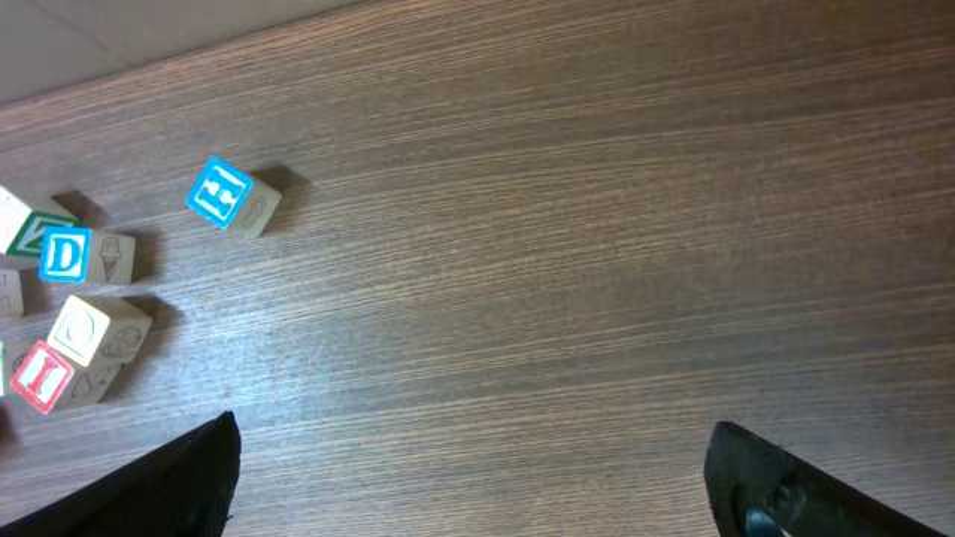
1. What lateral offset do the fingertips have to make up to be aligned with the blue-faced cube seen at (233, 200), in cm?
left: 12.5 cm
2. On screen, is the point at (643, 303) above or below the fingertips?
above
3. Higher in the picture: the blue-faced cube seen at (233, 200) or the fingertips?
the blue-faced cube seen at (233, 200)
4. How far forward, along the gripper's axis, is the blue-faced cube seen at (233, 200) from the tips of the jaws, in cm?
16.9 cm
